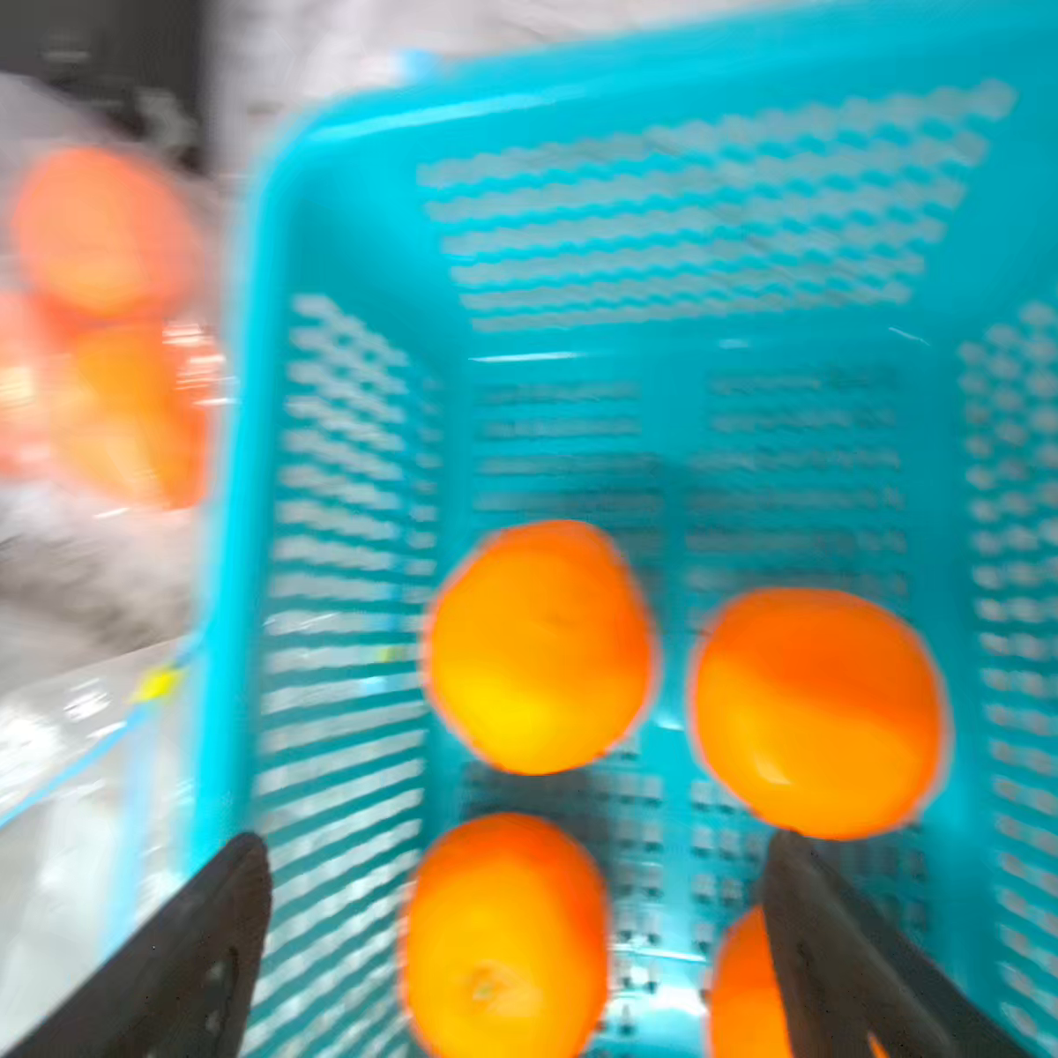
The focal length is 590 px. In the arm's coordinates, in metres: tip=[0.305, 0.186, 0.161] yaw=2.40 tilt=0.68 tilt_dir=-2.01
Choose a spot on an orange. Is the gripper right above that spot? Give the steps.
Orange: at (502, 942)
Going straight down, the gripper lands at: (588, 762)
Error right in the picture ≈ -0.029 m
Error up in the picture ≈ -0.053 m
Picture right, in the arm's axes = (cos(yaw), sin(yaw)) = (cos(2.40), sin(2.40)) = (-0.737, 0.675)
Picture up, in the arm's axes = (-sin(yaw), cos(yaw)) = (-0.675, -0.737)
Move = error right × picture right + error up × picture up = -0.029 × (-0.737, 0.675) + (-0.053) × (-0.675, -0.737) = (0.057, 0.019) m
Target = tip + move = (0.305, 0.186) + (0.057, 0.019) = (0.362, 0.205) m
Length of the move = √(0.057² + 0.019²) = 0.060 m
Lined up (within 0.02 m)? 0.060 ≥ 0.02, so no
